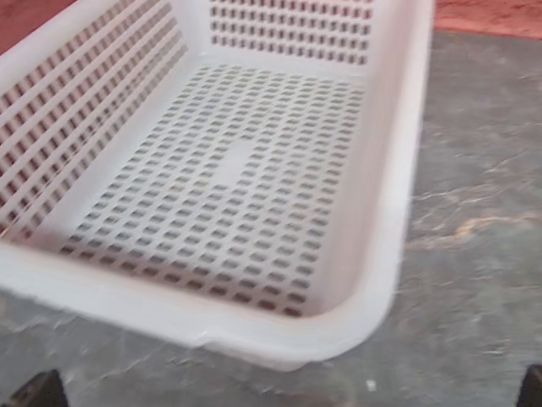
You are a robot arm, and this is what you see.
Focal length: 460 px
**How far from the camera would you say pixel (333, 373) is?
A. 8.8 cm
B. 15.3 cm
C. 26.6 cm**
C

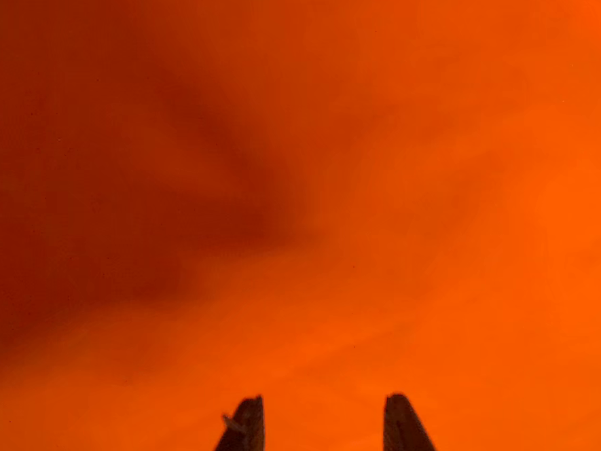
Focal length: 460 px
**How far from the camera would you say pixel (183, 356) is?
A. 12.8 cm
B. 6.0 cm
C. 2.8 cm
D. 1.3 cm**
A

